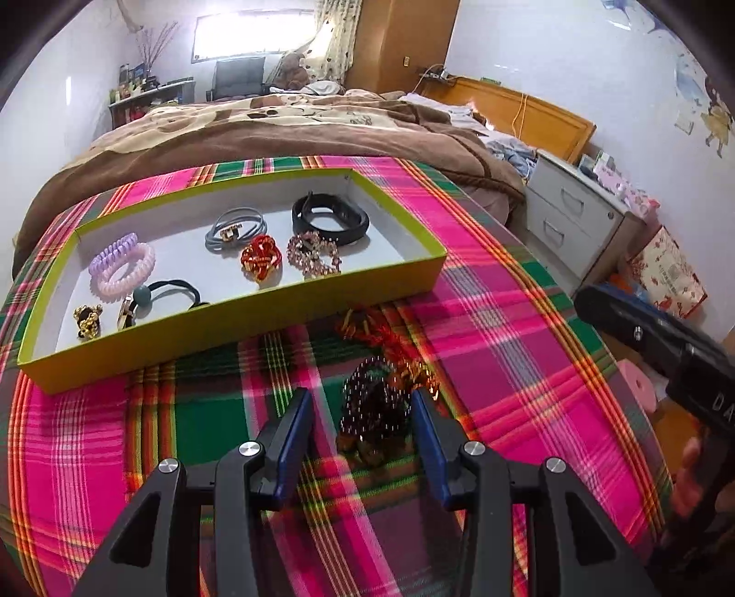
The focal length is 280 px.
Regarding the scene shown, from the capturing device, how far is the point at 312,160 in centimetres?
33.7

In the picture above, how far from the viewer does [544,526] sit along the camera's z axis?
4.9cm

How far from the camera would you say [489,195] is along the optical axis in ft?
2.599

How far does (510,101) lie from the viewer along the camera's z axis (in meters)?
1.075

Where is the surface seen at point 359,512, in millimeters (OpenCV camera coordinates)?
(-2, 79, 98)

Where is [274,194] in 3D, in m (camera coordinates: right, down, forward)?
(-0.081, -0.115, 0.227)

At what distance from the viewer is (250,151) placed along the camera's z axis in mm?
546

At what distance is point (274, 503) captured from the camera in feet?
0.206

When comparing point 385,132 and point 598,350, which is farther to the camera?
point 385,132

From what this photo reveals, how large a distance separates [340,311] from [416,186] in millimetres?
244

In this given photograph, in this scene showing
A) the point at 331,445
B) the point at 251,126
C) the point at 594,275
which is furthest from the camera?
the point at 594,275

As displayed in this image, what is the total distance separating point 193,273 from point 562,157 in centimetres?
150.9

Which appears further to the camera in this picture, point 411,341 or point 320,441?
point 411,341

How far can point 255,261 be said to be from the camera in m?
0.163

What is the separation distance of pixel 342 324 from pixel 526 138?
62.71 inches

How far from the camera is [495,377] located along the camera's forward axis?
154 mm
